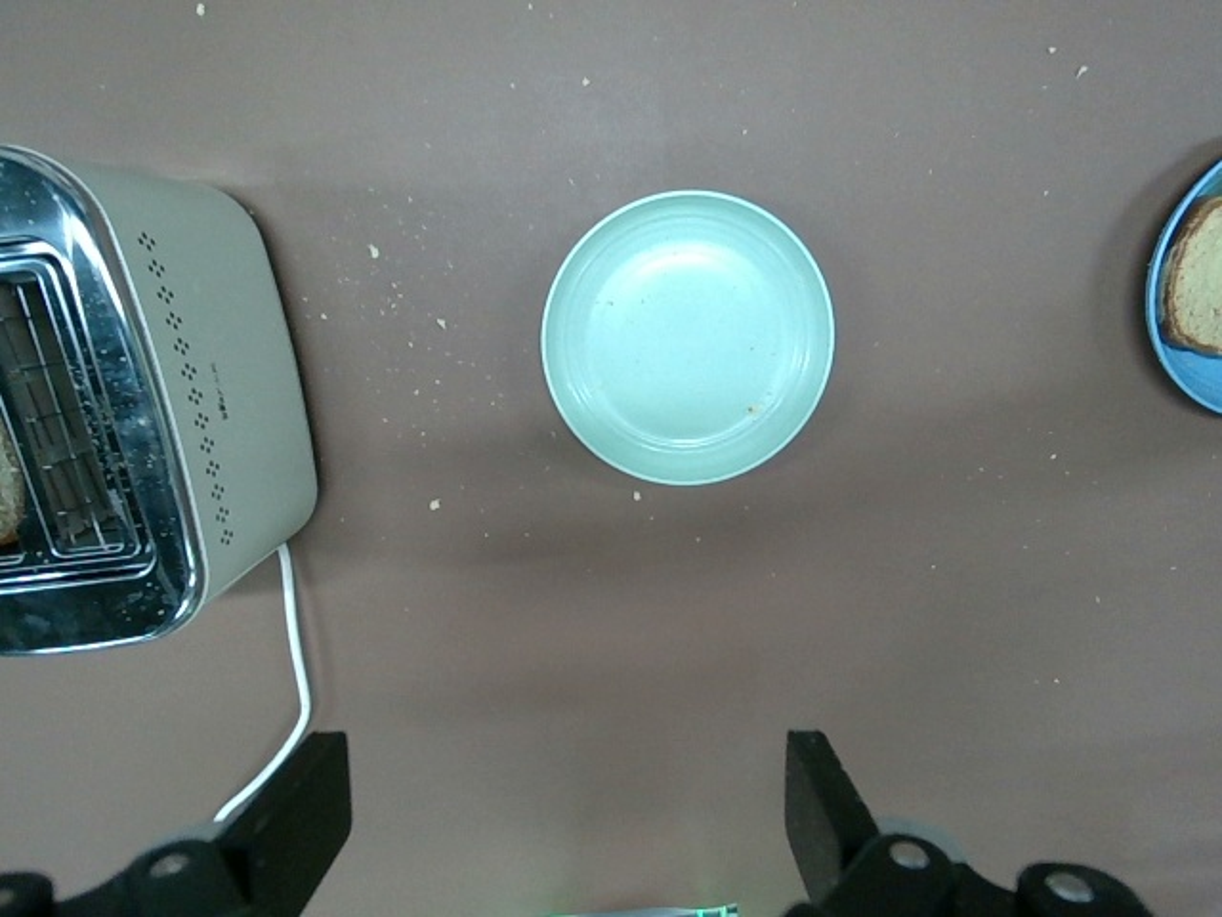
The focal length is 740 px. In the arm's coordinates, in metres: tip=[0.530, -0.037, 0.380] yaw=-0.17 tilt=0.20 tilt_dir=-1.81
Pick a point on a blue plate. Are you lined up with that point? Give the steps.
Blue plate: pixel (690, 329)
Where the gripper would land: (609, 399)
Offset right in the picture ≈ 0.058 m
Offset up in the picture ≈ 0.047 m
Picture right, in the arm's axes = (cos(yaw), sin(yaw)) = (cos(-0.17), sin(-0.17)) = (0.986, -0.169)
Picture up, in the arm's axes = (-sin(yaw), cos(yaw)) = (0.169, 0.986)
Move = offset right × picture right + offset up × picture up = 0.058 × (0.986, -0.169) + 0.047 × (0.169, 0.986) = (0.065, 0.037) m
Target = tip + move = (0.530, -0.037) + (0.065, 0.037) = (0.595, 0.000) m
Length of the move = √(0.065² + 0.037²) = 0.075 m
Lined up (within 0.02 m)? 0.075 ≥ 0.02, so no
